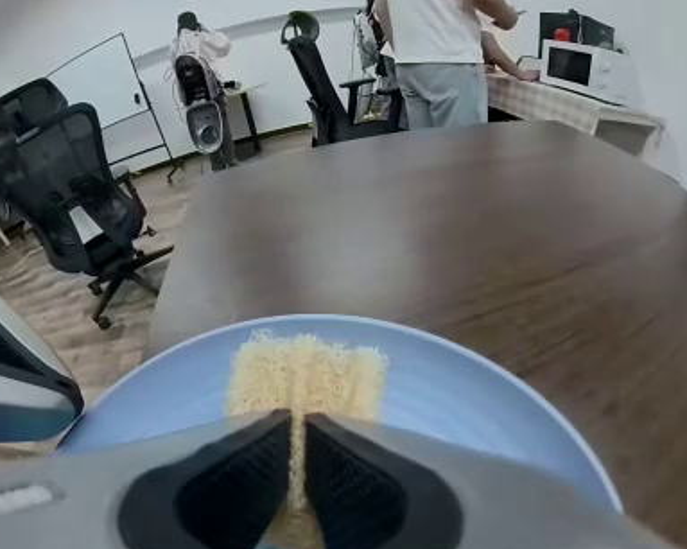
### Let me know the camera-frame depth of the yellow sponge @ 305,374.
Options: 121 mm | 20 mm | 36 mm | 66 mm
121 mm

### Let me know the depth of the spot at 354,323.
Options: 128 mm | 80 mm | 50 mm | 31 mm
128 mm

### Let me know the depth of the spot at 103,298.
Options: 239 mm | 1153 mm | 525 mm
1153 mm

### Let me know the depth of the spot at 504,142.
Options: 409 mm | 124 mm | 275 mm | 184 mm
409 mm

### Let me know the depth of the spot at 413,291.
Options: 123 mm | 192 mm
192 mm

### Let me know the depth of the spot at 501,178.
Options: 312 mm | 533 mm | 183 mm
312 mm

